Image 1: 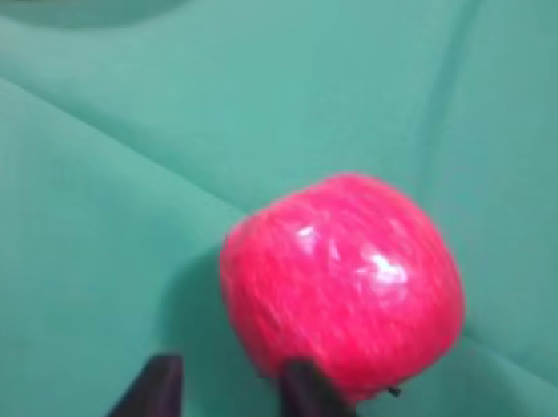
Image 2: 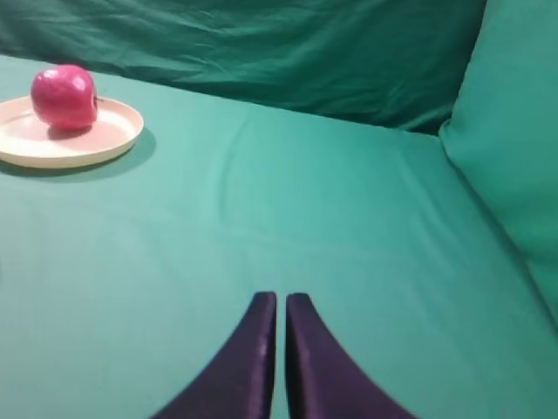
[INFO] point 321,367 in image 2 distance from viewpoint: 8.1 cm
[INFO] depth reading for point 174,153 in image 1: 30.1 cm
